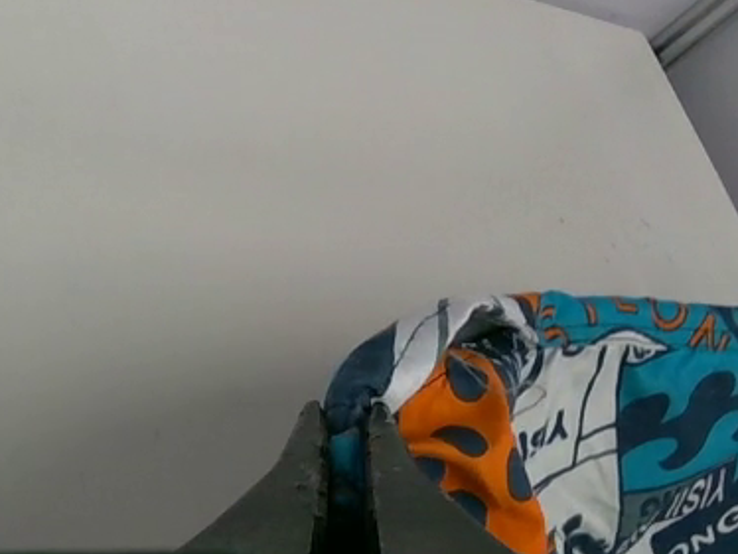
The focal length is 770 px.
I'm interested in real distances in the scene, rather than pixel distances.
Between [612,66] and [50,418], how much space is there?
1.990 ft

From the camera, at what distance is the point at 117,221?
34.6 centimetres

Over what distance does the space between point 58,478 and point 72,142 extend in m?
0.152

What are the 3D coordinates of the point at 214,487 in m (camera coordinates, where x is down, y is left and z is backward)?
(0.086, 0.064, -0.315)

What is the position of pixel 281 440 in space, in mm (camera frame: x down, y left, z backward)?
(72, 39, -344)

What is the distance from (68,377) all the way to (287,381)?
9.9 cm

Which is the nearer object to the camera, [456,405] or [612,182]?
[456,405]

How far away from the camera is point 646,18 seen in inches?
30.58

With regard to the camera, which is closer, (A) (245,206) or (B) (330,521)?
(B) (330,521)

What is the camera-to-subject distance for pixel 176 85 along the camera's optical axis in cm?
40.3

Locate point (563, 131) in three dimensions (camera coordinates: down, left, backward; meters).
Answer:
(-0.114, -0.150, -0.620)

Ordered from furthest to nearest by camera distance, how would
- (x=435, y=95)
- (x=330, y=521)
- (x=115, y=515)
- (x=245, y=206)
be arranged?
1. (x=435, y=95)
2. (x=245, y=206)
3. (x=115, y=515)
4. (x=330, y=521)

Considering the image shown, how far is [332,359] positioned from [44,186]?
5.97 inches

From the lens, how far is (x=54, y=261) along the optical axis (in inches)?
12.60

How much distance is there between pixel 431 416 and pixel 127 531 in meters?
0.183

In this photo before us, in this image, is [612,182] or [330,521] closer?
[330,521]

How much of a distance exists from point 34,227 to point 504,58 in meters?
0.409

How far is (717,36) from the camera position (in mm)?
809

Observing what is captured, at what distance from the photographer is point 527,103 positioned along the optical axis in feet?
1.988

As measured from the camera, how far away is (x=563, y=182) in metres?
0.585

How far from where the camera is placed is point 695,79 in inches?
32.55

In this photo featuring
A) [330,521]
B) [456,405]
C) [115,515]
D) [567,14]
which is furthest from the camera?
[567,14]

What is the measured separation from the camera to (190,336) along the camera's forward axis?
34.1 cm
